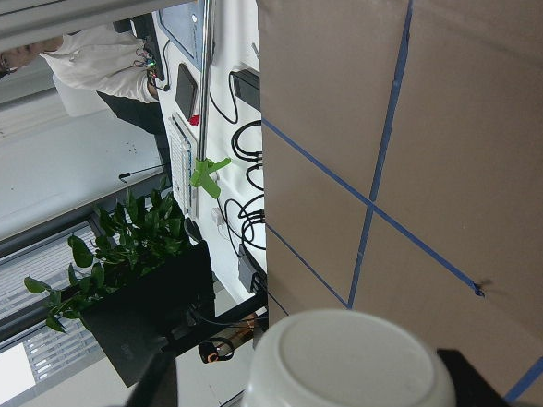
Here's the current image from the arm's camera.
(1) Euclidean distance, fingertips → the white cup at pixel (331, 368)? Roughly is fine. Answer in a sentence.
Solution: The white cup at pixel (331, 368) lies roughly 2 inches from the fingertips.
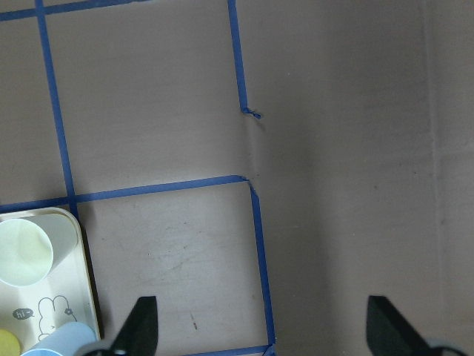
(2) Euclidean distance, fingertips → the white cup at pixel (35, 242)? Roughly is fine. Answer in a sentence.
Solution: The white cup at pixel (35, 242) lies roughly 16 inches from the fingertips.
